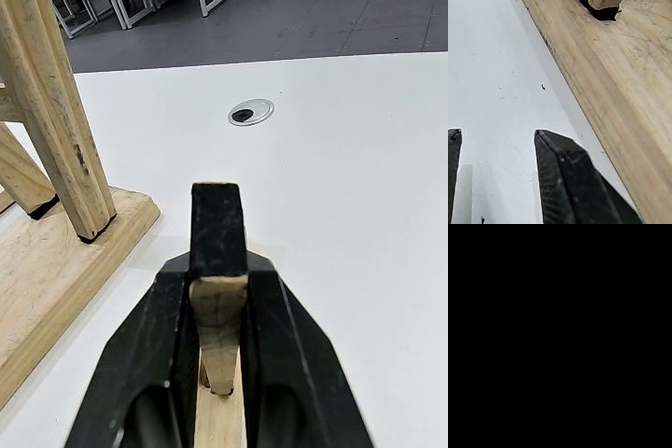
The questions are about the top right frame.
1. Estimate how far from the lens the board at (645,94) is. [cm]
It's roughly 13.3 cm from the lens.
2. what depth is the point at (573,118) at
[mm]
About 146 mm.
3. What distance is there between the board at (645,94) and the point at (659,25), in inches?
approx 2.9 in
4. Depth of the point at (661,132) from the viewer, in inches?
About 4.8 in from the camera.
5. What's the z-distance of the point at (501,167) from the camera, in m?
I'd say 0.112 m.
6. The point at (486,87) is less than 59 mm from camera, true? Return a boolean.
false
